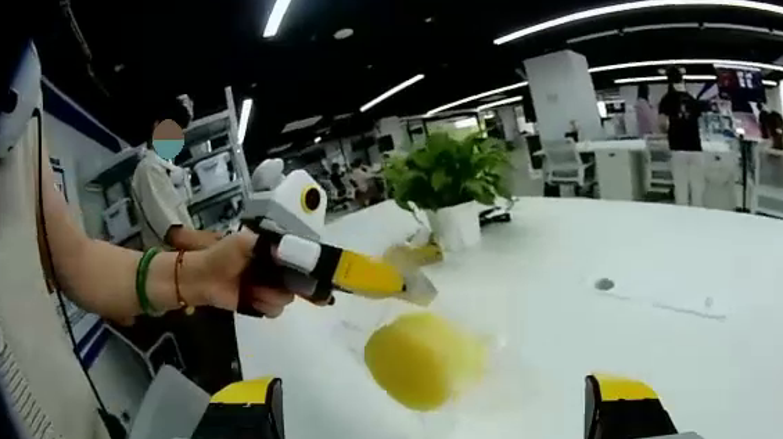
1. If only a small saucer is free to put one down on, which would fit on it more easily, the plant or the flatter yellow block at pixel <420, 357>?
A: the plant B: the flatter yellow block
B
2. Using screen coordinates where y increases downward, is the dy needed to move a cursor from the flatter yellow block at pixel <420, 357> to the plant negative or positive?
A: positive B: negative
B
